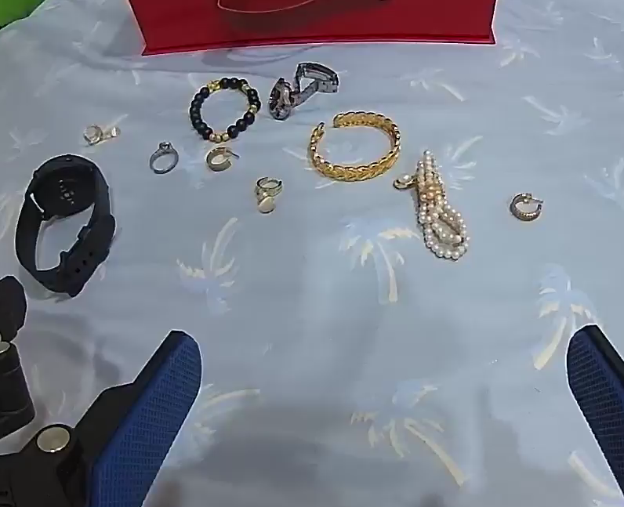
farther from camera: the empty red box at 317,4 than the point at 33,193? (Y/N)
Y.
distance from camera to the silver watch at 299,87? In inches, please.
It's about 13.7 inches away.
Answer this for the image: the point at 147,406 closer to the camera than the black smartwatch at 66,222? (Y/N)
Y.
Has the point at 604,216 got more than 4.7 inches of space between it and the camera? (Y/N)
Y.
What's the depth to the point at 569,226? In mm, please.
246 millimetres, roughly.
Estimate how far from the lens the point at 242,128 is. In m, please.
About 0.325 metres.
